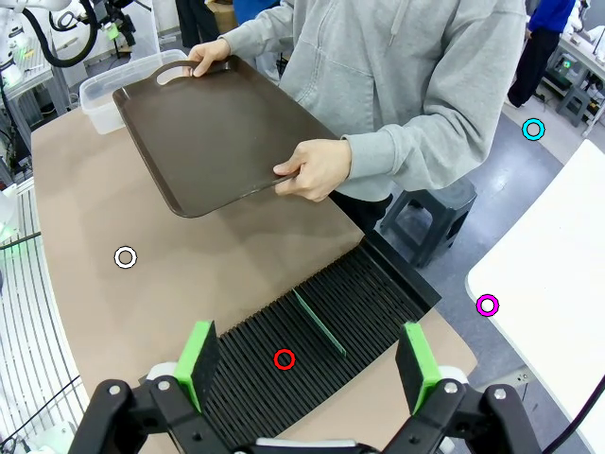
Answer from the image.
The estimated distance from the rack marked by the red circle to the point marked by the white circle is 35.8 cm.
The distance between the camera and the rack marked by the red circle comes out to 49.5 cm.
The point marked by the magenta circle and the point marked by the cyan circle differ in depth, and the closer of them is the point marked by the magenta circle.
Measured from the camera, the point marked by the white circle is 59.0 cm away.
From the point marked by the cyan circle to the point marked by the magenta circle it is 295.3 cm.
